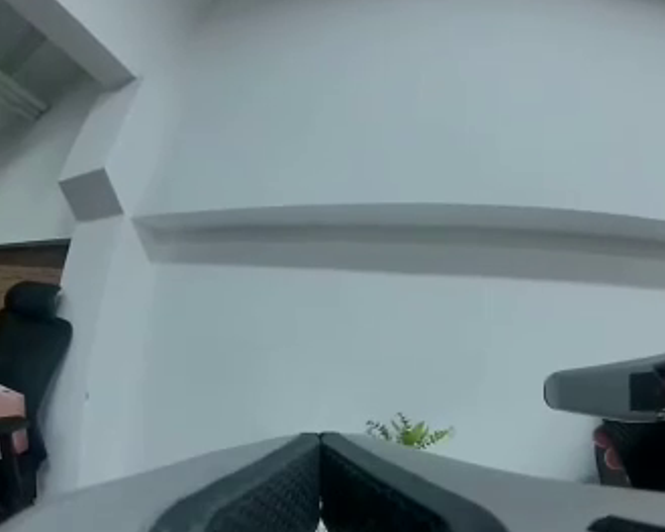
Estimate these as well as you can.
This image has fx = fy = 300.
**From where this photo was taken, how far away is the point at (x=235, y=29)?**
1.425 metres

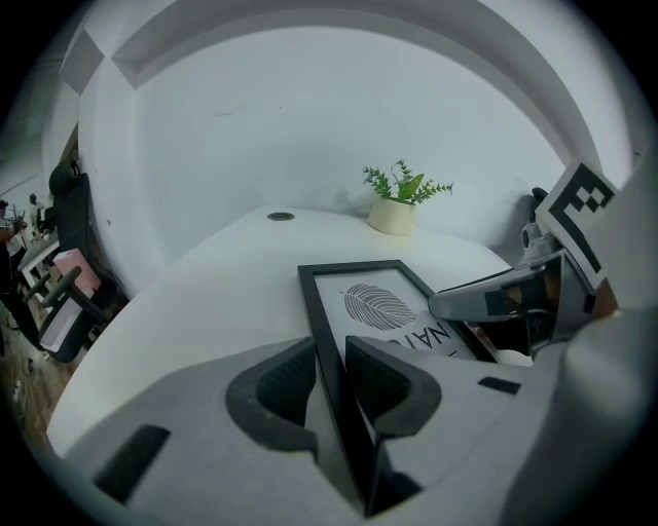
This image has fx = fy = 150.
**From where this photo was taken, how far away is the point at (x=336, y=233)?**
0.315 metres

